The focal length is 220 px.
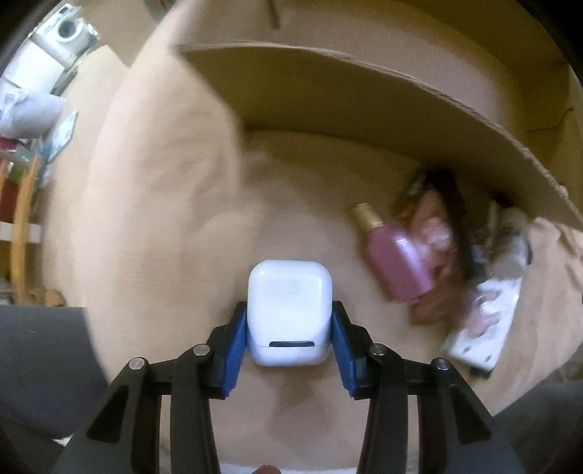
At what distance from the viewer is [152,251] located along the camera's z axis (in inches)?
4.60

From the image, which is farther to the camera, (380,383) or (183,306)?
(183,306)

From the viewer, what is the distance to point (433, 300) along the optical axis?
10.8cm

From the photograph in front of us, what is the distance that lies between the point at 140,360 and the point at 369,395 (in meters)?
0.087

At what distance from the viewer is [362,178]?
117 millimetres

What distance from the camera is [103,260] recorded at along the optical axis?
0.118 metres

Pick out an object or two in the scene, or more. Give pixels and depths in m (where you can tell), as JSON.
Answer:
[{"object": "white flat box", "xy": [485, 325]}, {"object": "cardboard box", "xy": [364, 98], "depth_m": 0.059}, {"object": "gold cap", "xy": [368, 217], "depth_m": 0.113}, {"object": "white earbud case", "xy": [290, 310], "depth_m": 0.103}]

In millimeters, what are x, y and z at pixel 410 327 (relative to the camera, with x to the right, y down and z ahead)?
(70, 46, 111)

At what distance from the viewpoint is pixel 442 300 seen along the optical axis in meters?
0.105

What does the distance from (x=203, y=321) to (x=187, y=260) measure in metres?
0.035

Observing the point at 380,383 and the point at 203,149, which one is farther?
the point at 203,149

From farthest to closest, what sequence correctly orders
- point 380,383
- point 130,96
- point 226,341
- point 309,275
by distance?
point 130,96 → point 309,275 → point 226,341 → point 380,383

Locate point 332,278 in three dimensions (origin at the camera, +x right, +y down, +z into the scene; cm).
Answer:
(2.3, 1.5, 11.4)

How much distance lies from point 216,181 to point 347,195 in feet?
0.238

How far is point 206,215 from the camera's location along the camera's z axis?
11.7 cm

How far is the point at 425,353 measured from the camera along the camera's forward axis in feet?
0.358

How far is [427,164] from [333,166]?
63 millimetres

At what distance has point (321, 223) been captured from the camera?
11.6 centimetres
